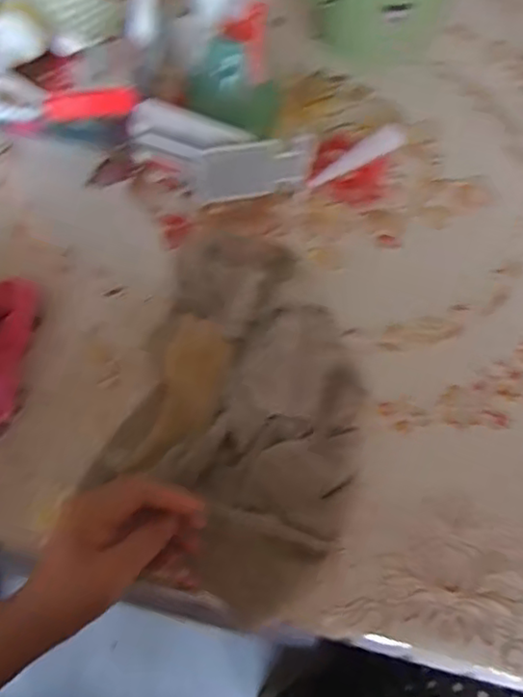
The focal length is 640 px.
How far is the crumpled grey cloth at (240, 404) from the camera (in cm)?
48.7
